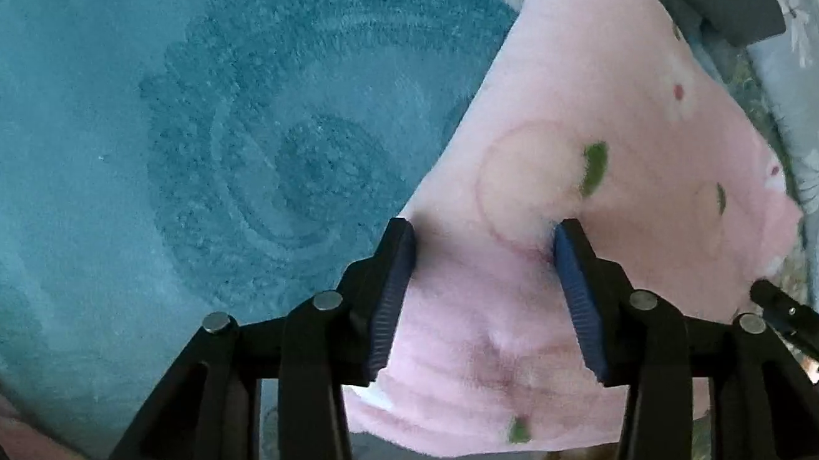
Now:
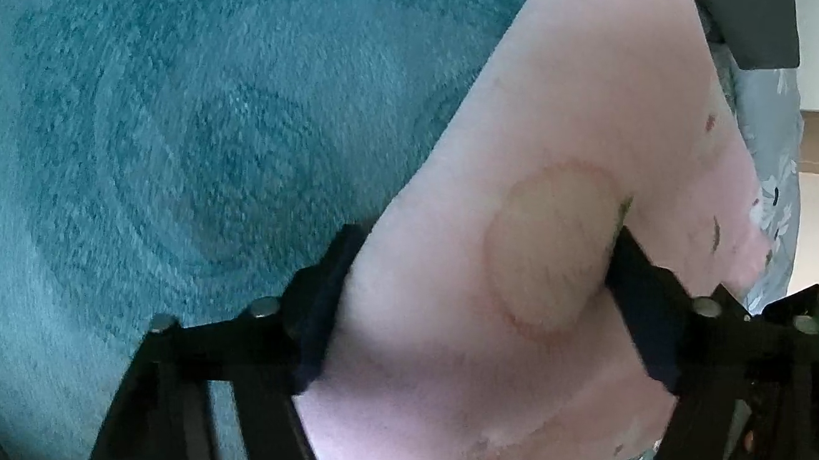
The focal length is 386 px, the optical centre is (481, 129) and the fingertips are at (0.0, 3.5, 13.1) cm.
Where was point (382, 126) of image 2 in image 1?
[420, 134]
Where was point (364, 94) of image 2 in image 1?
[403, 113]
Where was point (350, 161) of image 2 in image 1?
[398, 161]
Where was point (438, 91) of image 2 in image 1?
[458, 105]
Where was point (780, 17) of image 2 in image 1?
out of view
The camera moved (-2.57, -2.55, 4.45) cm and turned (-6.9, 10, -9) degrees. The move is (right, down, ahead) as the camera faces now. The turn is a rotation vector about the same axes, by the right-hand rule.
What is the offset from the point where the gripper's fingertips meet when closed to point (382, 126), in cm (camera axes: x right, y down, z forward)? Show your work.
In image 1: (420, 134)
Lens distortion: small
With the camera's turn undone = (420, 134) rotated by (6.9, -10, 9) degrees = (351, 71)
Shift in y = 71 − 126 = -55 px
Pixels from centre = 71 − 129 = -58 px
Depth = (focal length × move down − pixels from centre × move ahead) ÷ shift = (386 × (-2.55) − (-58) × 4.45) ÷ (-55) = (-984.3 − (-258.1)) ÷ (-55) = -726.2 ÷ (-55) = 13.2 cm
Right of the camera = (x − centre x) × depth ÷ focal length = (382 − 481) × 13.2 ÷ 386 = -3.4 cm
Down from the camera = (y − centre y) × depth ÷ focal length = (126 − 129) × 13.2 ÷ 386 = -0.1 cm
Offset = (right, down, depth) − fingertips = (-3.4, -0.1, 13.2) − (0.0, 3.5, 13.1) = (-3.4, -3.6, 0.1) cm
Between the fingers? no
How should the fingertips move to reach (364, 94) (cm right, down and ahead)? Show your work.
In image 1: (403, 113)
Lens distortion: small
With the camera's turn undone = (403, 113) rotated by (6.9, -10, 9) degrees = (336, 46)
Shift in y = 46 − 94 = -48 px
Pixels from centre = 46 − 129 = -83 px
Depth = (focal length × move down − pixels from centre × move ahead) ÷ shift = (386 × (-2.55) − (-83) × 4.45) ÷ (-48) = (-984.3 − (-369.35)) ÷ (-48) = -614.95 ÷ (-48) = 12.8 cm
Right of the camera = (x − centre x) × depth ÷ focal length = (364 − 481) × 12.8 ÷ 386 = -3.9 cm
Down from the camera = (y − centre y) × depth ÷ focal length = (94 − 129) × 12.8 ÷ 386 = -1.2 cm
Offset = (right, down, depth) − fingertips = (-3.9, -1.2, 12.8) − (0.0, 3.5, 13.1) = (-3.9, -4.7, -0.3) cm
Between the fingers? no
